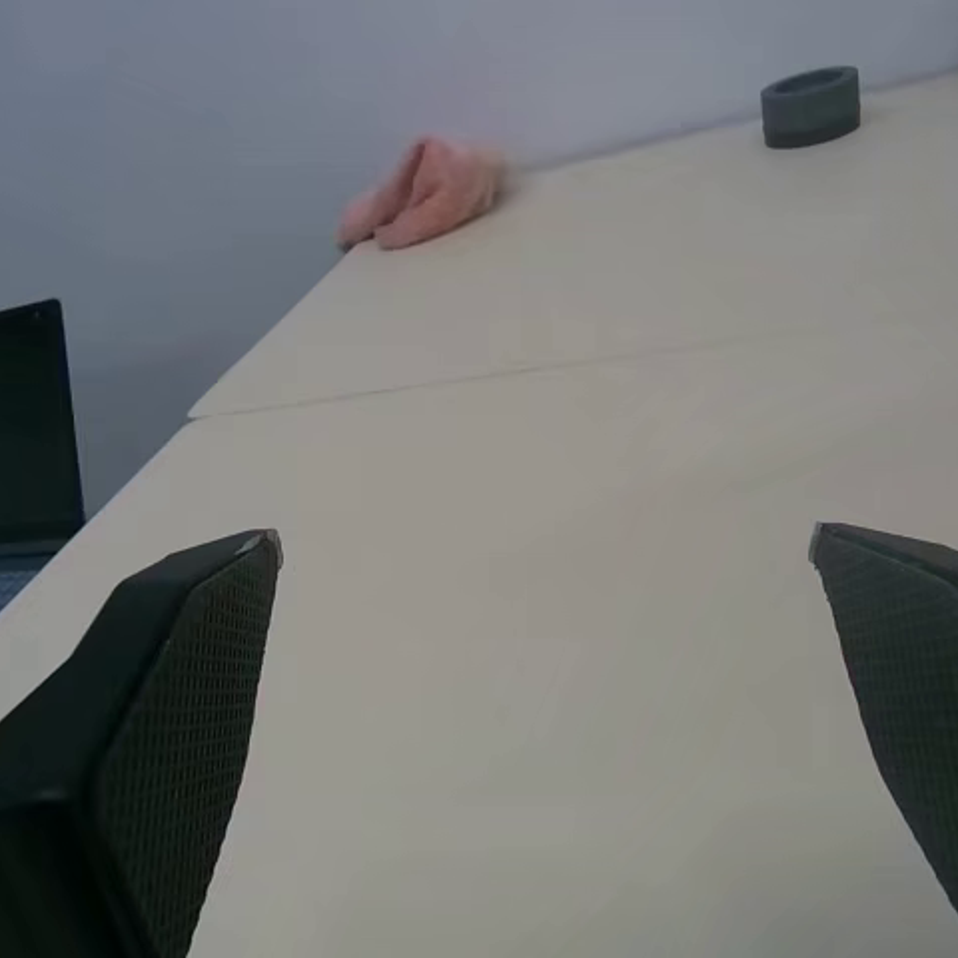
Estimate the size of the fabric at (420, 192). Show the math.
Physical span: about 15.7 cm
Edge pixels: (337, 234), (498, 154)
Span in the image = sqrt((498 - 337)^2 + (234 - 154)^2) = 180 px
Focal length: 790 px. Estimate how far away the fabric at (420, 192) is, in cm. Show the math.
Distance from the camera = focal length * physical span / span in the image = 790 * 15.7 / 180 = 68.9 cm
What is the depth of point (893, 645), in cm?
8.3
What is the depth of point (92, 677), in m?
0.063
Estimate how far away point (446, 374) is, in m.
0.412
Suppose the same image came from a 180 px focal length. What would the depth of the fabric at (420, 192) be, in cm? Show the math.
Distance from the camera = focal length * physical span / span in the image = 180 * 15.7 / 180 = 15.7 cm
